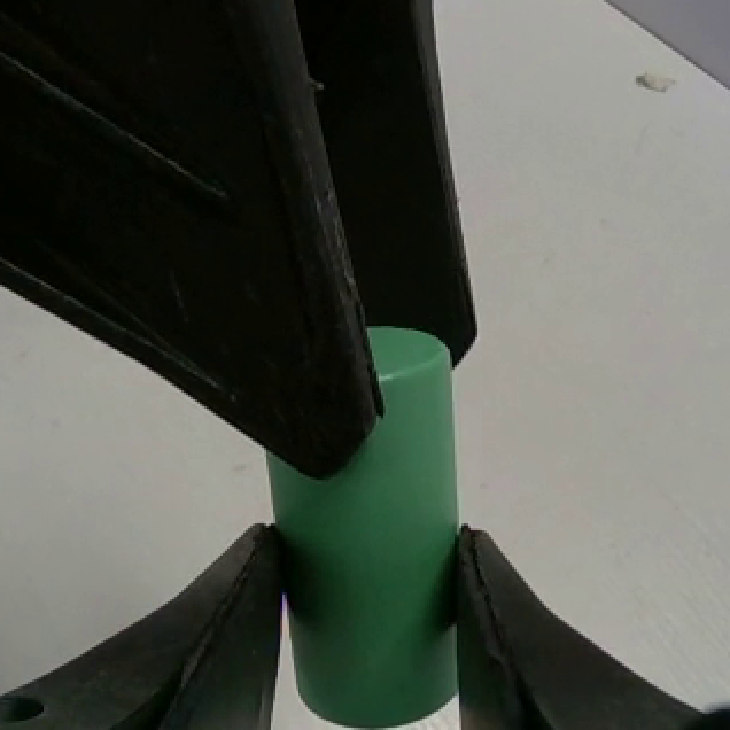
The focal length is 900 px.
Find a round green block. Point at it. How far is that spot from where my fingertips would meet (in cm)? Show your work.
Where the fingertips would meet: pixel (371, 550), depth ≈ 14.9 cm
Round green block: pixel (370, 529), depth ≈ 13.2 cm
Ahead = object depth - fingertip depth = 13.2 - 14.9 = -1.7 cm
Right of the fingertips ≈ 0.1 cm
Down from the fingertips ≈ -0.5 cm
Total distance = √(ahead² + right² + down²) = √((-1.7)² + 0.1² + (-0.5)²) = 1.8 cm
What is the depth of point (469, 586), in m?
0.116
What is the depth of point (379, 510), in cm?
13.1
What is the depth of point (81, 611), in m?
0.395
